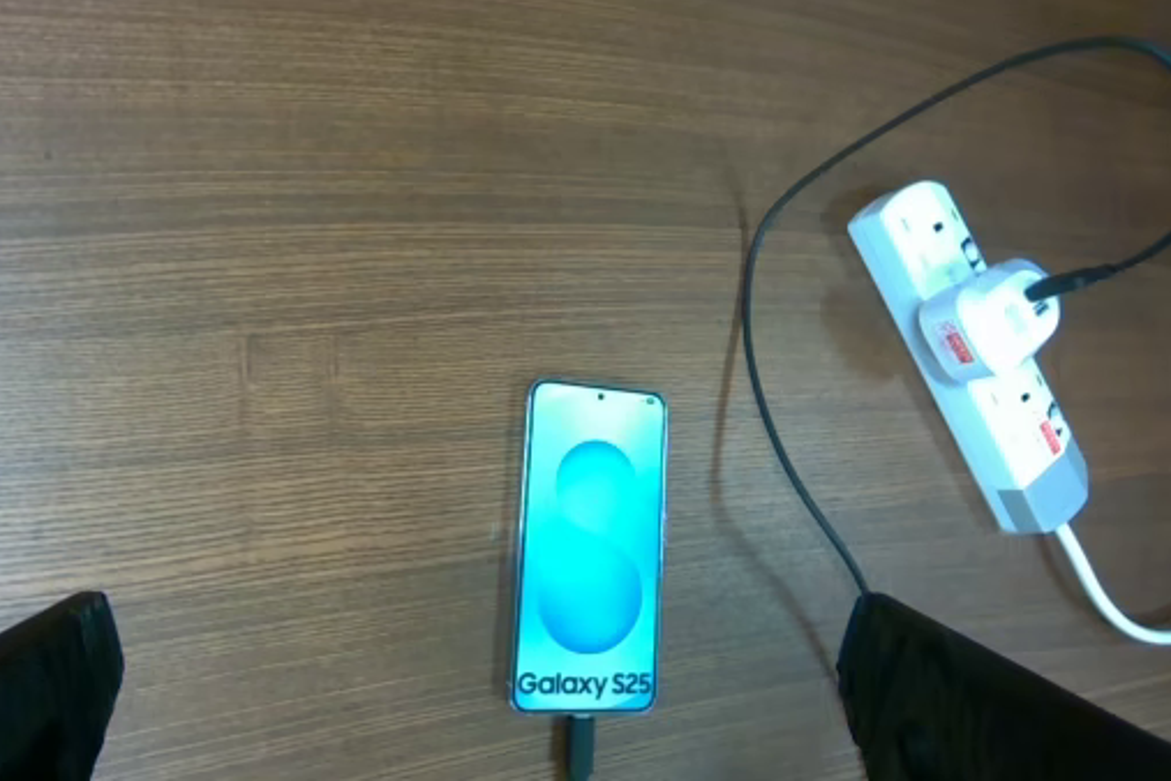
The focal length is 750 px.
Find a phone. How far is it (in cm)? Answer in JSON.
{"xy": [592, 516], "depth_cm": 34.3}
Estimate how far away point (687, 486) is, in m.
0.37
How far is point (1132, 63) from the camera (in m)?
0.54
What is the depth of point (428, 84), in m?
0.36
